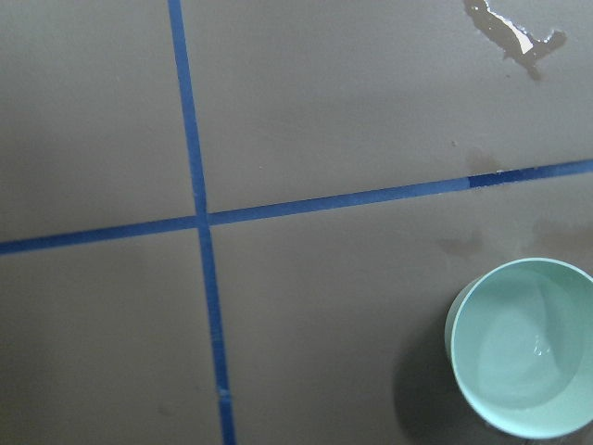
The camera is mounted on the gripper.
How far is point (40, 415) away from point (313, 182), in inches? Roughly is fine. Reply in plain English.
11 in or so.
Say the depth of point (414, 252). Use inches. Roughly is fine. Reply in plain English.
Roughly 13 in.
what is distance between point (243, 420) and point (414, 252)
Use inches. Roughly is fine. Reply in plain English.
Around 7 in.
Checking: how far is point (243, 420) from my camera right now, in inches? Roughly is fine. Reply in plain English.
Maybe 13 in.
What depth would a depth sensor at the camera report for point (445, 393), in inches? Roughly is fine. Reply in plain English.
Depth: 13 in.
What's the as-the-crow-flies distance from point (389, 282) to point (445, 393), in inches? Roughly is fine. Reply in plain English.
Approximately 4 in.
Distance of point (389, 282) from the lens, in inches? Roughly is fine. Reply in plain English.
Maybe 13 in.
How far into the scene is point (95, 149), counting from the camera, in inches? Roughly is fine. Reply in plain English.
Roughly 13 in from the viewpoint.
